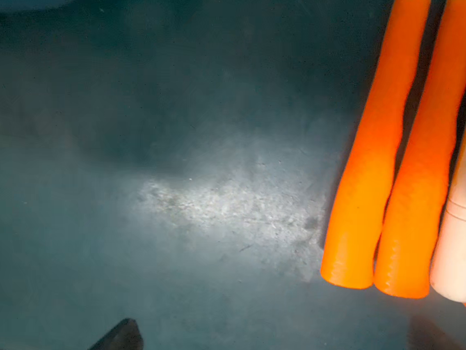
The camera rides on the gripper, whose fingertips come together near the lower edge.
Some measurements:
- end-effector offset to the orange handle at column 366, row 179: Right 0.053m / up 0.025m / forward 0.066m.
